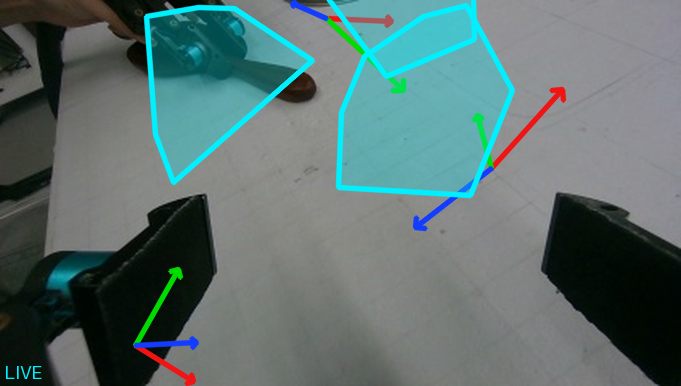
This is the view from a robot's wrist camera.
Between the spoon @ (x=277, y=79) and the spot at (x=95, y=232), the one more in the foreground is the spot at (x=95, y=232).
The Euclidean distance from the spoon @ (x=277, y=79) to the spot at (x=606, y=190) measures 8.2 inches.
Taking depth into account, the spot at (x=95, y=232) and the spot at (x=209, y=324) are 4.2 inches apart.
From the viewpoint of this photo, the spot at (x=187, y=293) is 3.1 inches away.
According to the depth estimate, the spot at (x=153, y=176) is 9.1 inches from the camera.
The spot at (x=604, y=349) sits 4.9 inches from the camera.
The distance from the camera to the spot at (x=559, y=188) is 6.5 inches.
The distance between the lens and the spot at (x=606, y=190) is 6.3 inches.
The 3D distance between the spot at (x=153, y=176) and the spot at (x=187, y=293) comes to 7.1 inches.
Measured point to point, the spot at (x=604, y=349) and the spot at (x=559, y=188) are 2.8 inches apart.
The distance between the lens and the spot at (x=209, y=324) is 6.3 inches.
